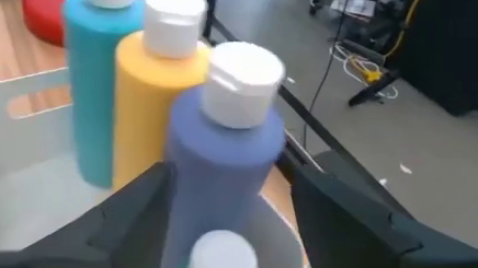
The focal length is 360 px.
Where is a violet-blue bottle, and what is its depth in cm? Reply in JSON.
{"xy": [225, 141], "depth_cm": 13.6}
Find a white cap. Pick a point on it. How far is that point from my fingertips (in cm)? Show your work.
Where the fingertips would meet: pixel (238, 191), depth ≈ 10.9 cm
White cap: pixel (247, 69), depth ≈ 12.7 cm
Ahead = object depth - fingertip depth = 12.7 - 10.9 = 1.8 cm
Right of the fingertips ≈ 0.5 cm
Down from the fingertips ≈ -4.0 cm
Total distance = √(ahead² + right² + down²) = √(1.8² + 0.5² + (-4.0)²) = 4.4 cm
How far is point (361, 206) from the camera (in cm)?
7.5
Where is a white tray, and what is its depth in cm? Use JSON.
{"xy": [25, 194], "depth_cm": 25.8}
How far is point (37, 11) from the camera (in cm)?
38.8
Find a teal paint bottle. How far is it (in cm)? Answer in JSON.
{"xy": [103, 9], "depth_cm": 18.6}
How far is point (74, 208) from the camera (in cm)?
25.7
